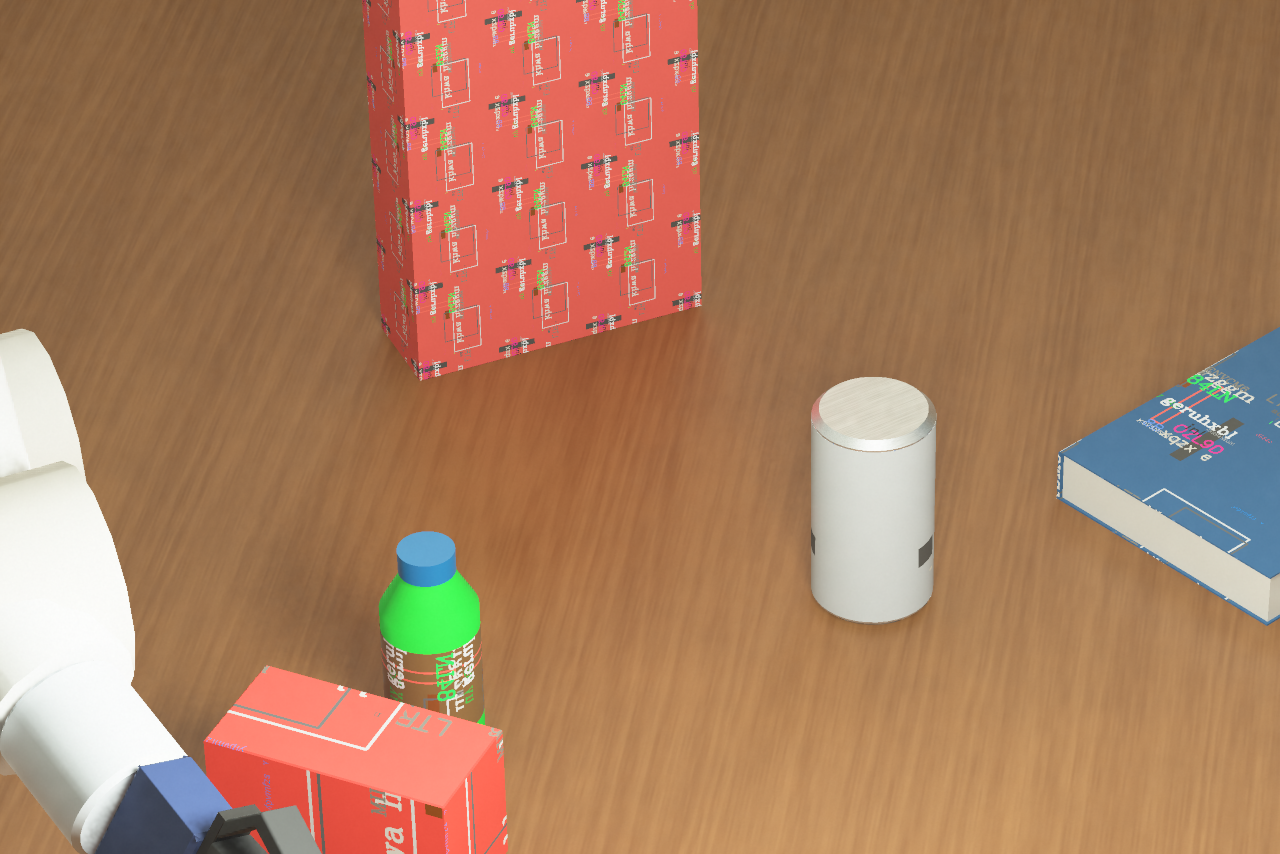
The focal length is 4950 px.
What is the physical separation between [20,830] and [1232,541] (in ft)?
2.175

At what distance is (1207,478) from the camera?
2.705 meters

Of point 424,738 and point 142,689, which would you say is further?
point 142,689

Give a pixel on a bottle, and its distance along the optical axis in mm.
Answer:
(432, 631), 2523 mm

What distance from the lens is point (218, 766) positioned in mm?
2469

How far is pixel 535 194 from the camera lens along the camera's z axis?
281.4 cm

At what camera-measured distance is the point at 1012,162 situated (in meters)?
3.030

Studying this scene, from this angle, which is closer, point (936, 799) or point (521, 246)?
point (936, 799)

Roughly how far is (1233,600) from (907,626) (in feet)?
0.580

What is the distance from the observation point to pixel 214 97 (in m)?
3.110

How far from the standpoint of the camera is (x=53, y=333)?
9.511 feet

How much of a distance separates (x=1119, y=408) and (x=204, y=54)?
26.88 inches

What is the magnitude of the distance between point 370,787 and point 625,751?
0.190m

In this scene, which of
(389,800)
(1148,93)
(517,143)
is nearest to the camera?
(389,800)

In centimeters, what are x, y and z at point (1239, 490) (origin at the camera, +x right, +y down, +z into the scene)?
(32.6, 3.5, 269.5)

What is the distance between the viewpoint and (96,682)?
222.4 centimetres

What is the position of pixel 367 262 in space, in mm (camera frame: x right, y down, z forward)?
(-162, -98, 2954)

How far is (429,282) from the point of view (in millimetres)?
2816
